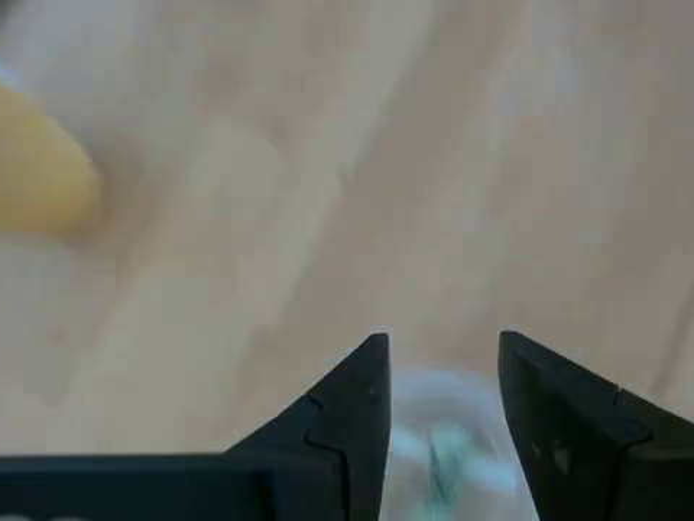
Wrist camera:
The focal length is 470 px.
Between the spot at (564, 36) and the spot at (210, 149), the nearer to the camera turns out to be the spot at (564, 36).
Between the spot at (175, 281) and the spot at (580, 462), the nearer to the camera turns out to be the spot at (580, 462).
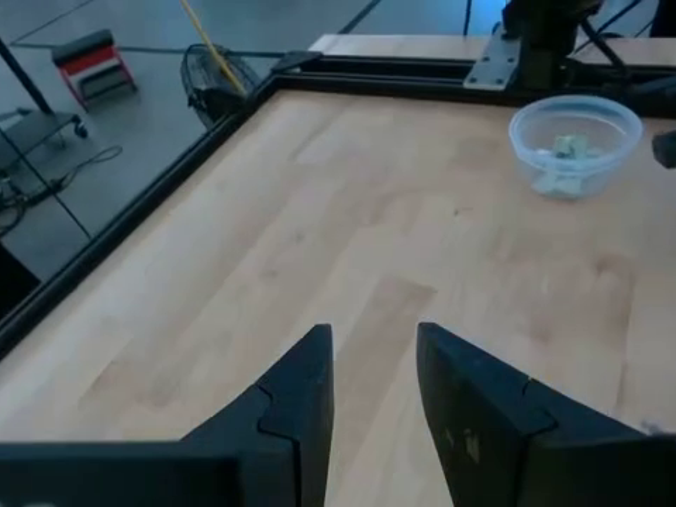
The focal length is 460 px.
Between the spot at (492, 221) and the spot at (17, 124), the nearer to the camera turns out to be the spot at (492, 221).
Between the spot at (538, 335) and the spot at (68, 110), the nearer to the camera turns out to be the spot at (538, 335).
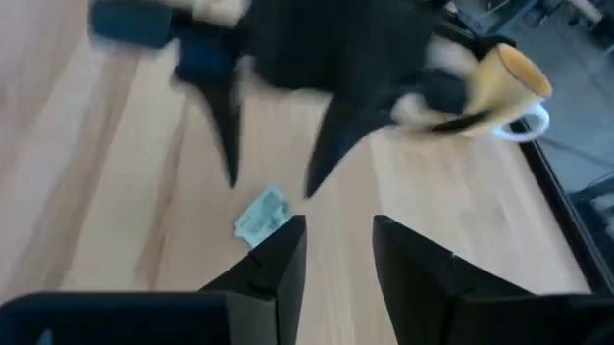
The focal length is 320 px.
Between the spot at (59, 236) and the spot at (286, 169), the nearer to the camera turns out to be the spot at (59, 236).
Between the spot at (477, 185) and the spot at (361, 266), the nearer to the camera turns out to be the spot at (361, 266).
